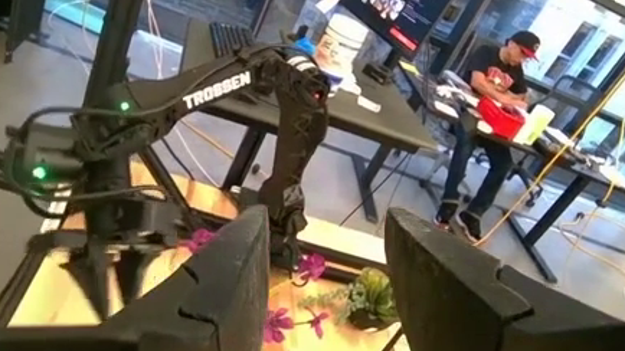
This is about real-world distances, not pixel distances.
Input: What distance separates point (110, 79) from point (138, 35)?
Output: 3.08 m.
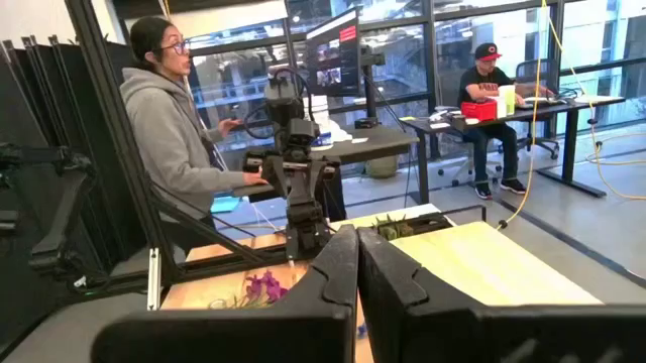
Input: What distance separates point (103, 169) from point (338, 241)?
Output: 3.08 m.
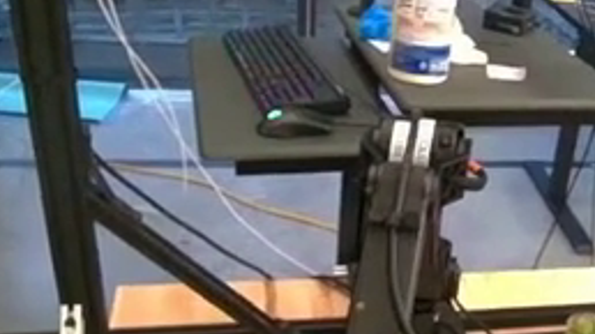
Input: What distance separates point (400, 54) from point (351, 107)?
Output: 0.14 m.
